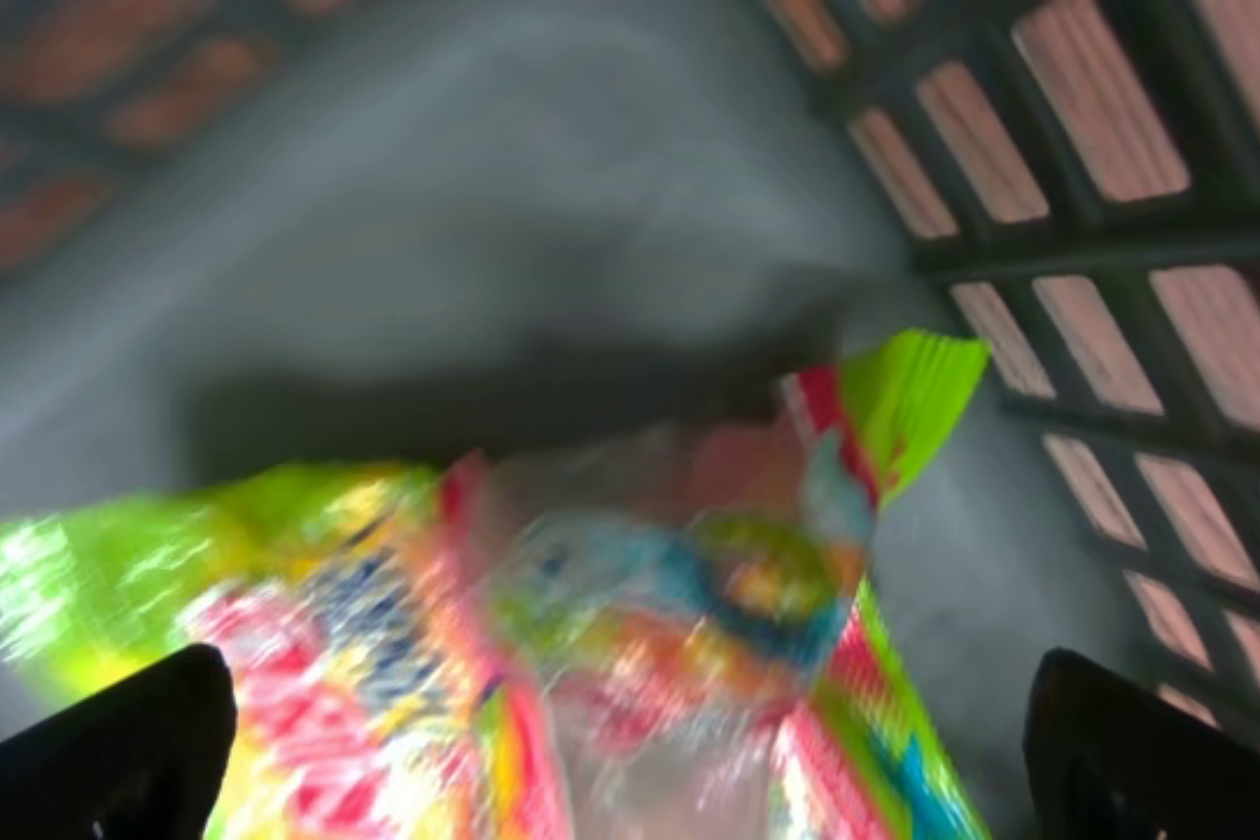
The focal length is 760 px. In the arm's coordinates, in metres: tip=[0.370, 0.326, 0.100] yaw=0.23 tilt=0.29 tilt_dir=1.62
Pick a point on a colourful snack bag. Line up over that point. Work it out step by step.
Colourful snack bag: pixel (570, 610)
Spot straight below the gripper: (603, 570)
Gap right in the image ≈ -0.006 m
Gap up in the image ≈ -0.008 m
Image right, in the arm's axes = (cos(yaw), sin(yaw)) = (cos(0.23), sin(0.23)) = (0.974, 0.228)
Image up, in the arm's axes = (-sin(yaw), cos(yaw)) = (-0.228, 0.974)
Move = gap right * image right + gap up * image up = -0.006 * (0.974, 0.228) + (-0.008) * (-0.228, 0.974) = (-0.004, -0.009) m
Goal = tip + move = (0.370, 0.326) + (-0.004, -0.009) = (0.366, 0.317) m
Length of the move = sqrt((-0.004)^2 + (-0.009)^2) = 0.010 m
Lined up before the move (within 0.02 m)? 0.010 < 0.02, so yes
